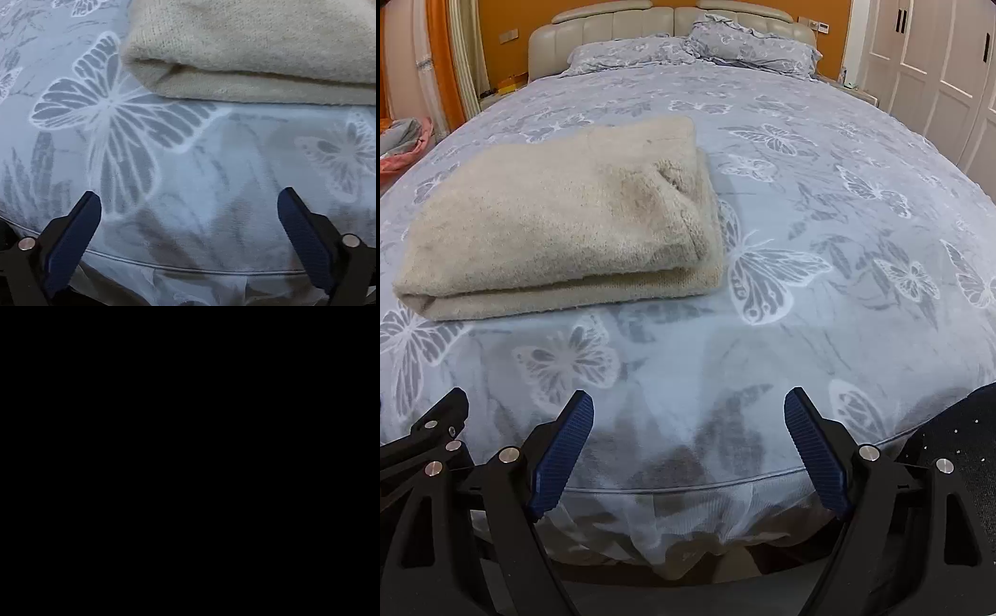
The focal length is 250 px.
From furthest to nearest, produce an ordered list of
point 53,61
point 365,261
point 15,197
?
point 53,61
point 15,197
point 365,261

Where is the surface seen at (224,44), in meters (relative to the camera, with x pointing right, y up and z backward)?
(0.021, 0.060, -0.127)

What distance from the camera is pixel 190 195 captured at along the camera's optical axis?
0.147 meters

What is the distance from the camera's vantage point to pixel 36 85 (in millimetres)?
196

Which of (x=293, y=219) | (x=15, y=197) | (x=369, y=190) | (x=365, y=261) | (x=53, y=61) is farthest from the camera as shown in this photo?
(x=53, y=61)

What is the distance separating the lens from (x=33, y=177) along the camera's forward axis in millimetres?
160

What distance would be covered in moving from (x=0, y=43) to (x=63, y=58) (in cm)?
15.2

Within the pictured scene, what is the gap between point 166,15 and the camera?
12.2cm

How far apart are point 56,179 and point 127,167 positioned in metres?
0.056

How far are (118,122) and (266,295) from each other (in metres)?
0.157

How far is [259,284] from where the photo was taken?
13.5cm

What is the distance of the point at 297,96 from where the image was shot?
154mm

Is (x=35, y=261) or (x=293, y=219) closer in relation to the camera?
(x=35, y=261)

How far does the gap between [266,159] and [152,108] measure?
86 mm

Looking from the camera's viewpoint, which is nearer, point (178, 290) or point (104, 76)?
point (178, 290)

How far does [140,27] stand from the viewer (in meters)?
0.124

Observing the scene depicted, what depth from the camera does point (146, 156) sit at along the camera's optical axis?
15.8 centimetres

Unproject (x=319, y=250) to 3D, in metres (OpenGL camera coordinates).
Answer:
(0.045, -0.035, -0.072)

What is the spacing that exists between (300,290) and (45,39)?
0.334 meters

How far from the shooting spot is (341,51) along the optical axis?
4.43 inches

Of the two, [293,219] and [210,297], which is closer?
[293,219]

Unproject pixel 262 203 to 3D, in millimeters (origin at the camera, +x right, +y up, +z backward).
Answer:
(44, -31, -141)

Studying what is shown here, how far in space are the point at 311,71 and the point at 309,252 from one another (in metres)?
0.102
